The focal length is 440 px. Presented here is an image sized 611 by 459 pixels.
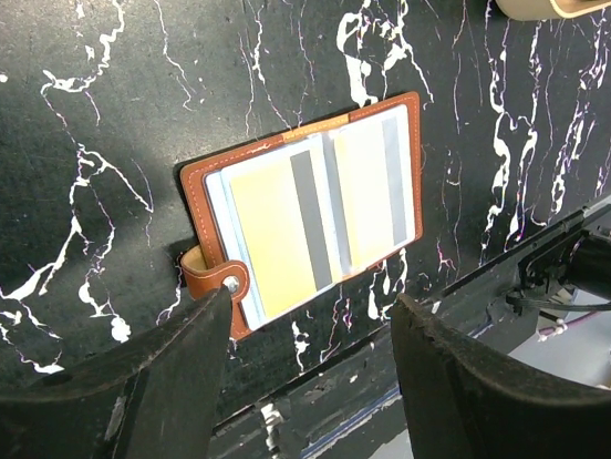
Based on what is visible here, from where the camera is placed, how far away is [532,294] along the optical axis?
0.449m

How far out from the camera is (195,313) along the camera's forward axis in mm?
118

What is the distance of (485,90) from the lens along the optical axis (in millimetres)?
317

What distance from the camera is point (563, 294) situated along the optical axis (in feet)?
1.623

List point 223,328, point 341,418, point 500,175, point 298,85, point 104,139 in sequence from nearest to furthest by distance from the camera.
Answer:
point 223,328 < point 104,139 < point 298,85 < point 341,418 < point 500,175

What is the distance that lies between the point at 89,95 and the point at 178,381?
132 millimetres

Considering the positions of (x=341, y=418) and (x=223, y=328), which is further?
(x=341, y=418)

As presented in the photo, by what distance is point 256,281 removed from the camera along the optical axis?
236 millimetres

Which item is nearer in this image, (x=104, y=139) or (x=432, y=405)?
(x=432, y=405)

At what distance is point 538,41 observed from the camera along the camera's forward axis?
338 millimetres

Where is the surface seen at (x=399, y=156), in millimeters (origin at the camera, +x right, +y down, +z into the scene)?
(58, -45, 271)

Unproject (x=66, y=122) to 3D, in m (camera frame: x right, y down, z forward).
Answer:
(-0.094, -0.042, 0.174)

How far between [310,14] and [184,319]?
0.173 metres

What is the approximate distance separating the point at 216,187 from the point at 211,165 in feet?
0.035

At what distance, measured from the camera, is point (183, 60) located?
0.192 metres

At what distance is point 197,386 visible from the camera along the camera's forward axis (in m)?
0.108

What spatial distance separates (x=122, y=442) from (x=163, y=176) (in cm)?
15.1

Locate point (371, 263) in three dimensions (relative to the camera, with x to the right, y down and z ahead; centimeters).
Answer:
(4.3, 2.2, 28.4)

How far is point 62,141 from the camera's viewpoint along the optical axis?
0.174m

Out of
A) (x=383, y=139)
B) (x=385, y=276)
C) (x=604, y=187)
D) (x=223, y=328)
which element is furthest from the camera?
(x=604, y=187)

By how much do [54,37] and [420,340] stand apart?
0.167m

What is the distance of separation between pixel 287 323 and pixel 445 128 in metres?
0.173

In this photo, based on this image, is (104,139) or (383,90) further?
(383,90)
